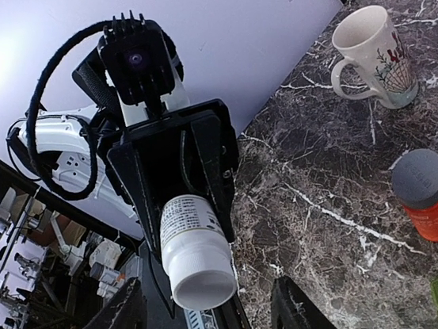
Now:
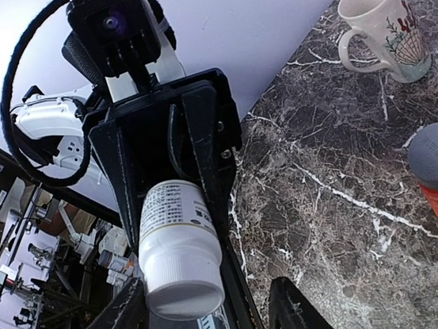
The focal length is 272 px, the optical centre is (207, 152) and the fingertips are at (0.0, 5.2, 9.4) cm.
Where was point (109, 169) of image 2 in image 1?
[129, 185]
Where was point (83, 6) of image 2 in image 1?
[115, 44]
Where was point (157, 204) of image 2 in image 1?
[176, 214]
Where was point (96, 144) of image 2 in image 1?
[115, 163]
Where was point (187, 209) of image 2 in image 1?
[202, 217]
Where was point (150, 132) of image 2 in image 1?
[164, 155]
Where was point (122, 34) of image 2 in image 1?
[144, 69]
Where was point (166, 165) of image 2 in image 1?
[178, 182]
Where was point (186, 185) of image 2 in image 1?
[198, 199]
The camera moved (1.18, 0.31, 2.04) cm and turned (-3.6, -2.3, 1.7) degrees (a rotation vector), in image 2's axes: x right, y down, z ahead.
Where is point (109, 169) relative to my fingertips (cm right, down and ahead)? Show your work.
In image 1: (129, 185)
Lens distortion: small
With the camera's turn undone = (129, 185) rotated by (3.6, 2.3, -1.7) degrees = (142, 170)
Parallax in x = 142 - 109 = 33 px
Pixels from centre = 142 - 207 = -65 px
Depth = (focal length * move right - pixels from centre * move ahead) / parallax = (272 * 1.18 - (-65) * 2.04) / 33 = (320.96 - (-132.6)) / 33 = 453.56 / 33 = 13.7 cm
Right of the camera ≈ -5.2 cm
Down from the camera ≈ 0.9 cm
From the fingertips = (right, down, depth) - fingertips = (-5.2, 0.9, 13.7) - (0.0, 5.2, 9.4) = (-5.2, -4.3, 4.3) cm
Would the fingertips close on that exact spot? no
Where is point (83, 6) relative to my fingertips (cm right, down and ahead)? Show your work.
In image 1: (115, 44)
Lens distortion: too large to triangulate
Estimated depth ≈ 10.1 cm
Right of the camera ≈ -5.6 cm
Down from the camera ≈ -6.5 cm
From the fingertips = (right, down, depth) - fingertips = (-5.6, -6.5, 10.1) - (0.0, 5.2, 9.4) = (-5.6, -11.7, 0.7) cm
Would the fingertips close on that exact spot? no
